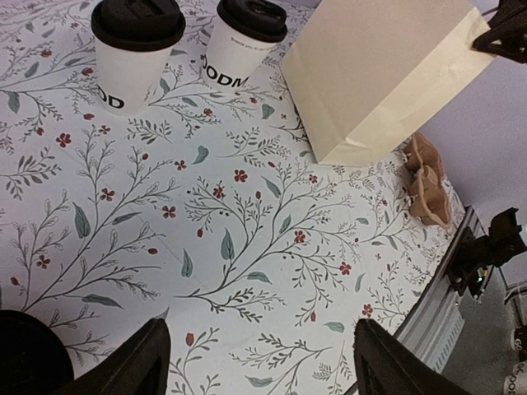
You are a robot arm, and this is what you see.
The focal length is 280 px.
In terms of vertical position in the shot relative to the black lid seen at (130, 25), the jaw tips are further down.
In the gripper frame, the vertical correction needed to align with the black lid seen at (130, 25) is 131 mm up.
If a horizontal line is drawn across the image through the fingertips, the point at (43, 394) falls below it.
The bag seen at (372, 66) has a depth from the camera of 273 mm.
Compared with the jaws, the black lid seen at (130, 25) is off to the left.
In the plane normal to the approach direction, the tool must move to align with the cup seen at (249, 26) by 14 mm to the left and 135 mm up.
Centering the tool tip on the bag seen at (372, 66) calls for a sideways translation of 122 mm to the right.
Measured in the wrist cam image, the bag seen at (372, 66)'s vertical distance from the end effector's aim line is 97 mm up.
